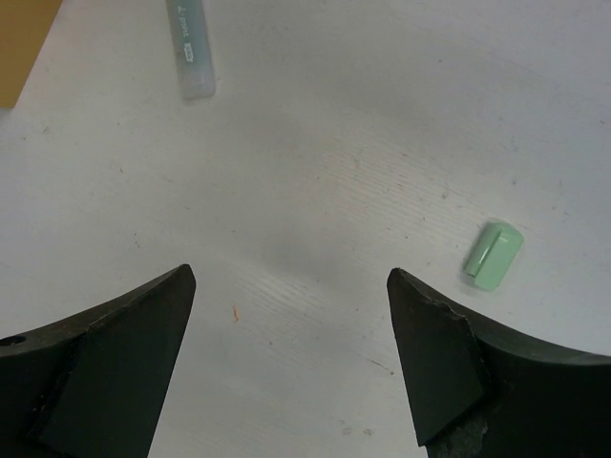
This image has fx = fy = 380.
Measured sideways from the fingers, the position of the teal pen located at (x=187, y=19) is 80 mm left.
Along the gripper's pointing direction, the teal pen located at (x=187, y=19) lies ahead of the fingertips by 207 mm.
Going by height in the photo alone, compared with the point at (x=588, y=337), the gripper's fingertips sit higher.
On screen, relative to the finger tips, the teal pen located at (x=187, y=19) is higher.
